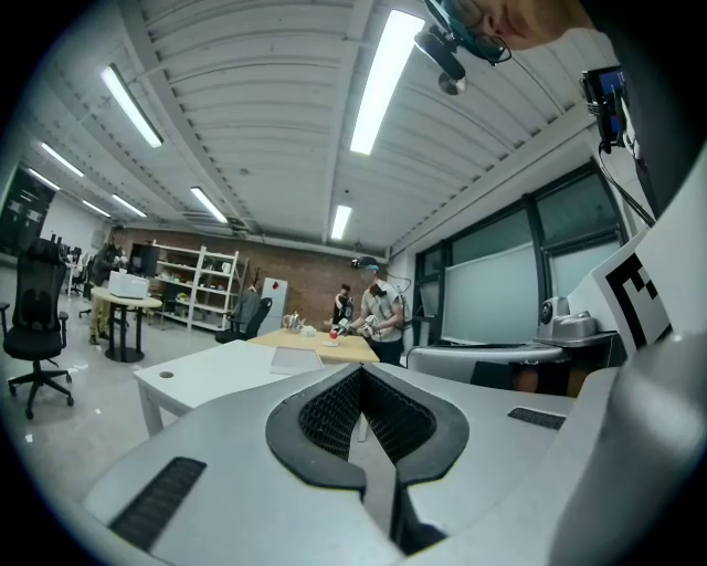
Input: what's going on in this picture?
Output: it's a wide fisheye view of a bright workshop-style office, with a gripper in the foreground, tables, office chairs, shelves and a few people around the room.
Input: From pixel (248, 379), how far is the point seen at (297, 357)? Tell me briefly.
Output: Around 1.2ft.
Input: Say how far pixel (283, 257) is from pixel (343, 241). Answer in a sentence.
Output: That's roughly 5.4ft.
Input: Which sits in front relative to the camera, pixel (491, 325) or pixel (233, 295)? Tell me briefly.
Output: Going with pixel (491, 325).
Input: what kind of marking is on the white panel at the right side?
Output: a black and white blocky square marker
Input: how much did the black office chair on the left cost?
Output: can't tell its price from the photo.
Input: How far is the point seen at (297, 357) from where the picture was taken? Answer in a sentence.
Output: I'd say 2.9ft.
